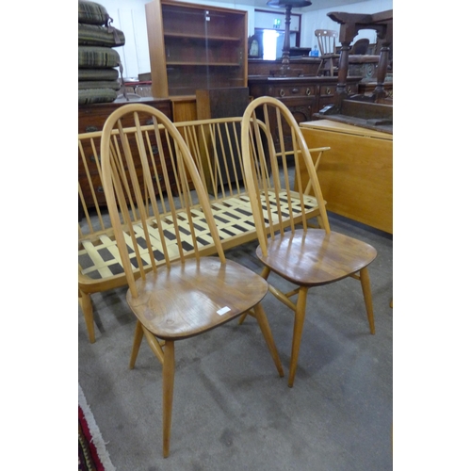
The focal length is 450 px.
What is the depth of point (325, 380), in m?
1.439
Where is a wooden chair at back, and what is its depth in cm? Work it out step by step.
Location: (171, 267)
Endpoints: (129, 106), (169, 451)
Size in the image = sqrt((169 - 129)^2 + (451 - 106)^2) = 347 px
True size: about 103.2 cm
Distance = focal length * true size / size in the image = 450 * 103.2 / 347 = 133.8 cm
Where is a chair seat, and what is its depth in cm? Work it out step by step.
Location: (195, 297)
Endpoints: (133, 310), (265, 282)
Size in the image = sqrt((265 - 133)^2 + (310 - 282)^2) = 135 px
True size: about 37.4 cm
Distance = focal length * true size / size in the image = 450 * 37.4 / 135 = 124.7 cm
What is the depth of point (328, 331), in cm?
164.2
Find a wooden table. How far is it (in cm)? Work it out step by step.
Location: (354, 170)
Endpoints: (326, 120), (389, 233)
Size in the image = sqrt((389 - 326)^2 + (233 - 120)^2) = 129 px
True size: about 62.6 cm
Distance = focal length * true size / size in the image = 450 * 62.6 / 129 = 218.4 cm
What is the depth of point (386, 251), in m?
2.176
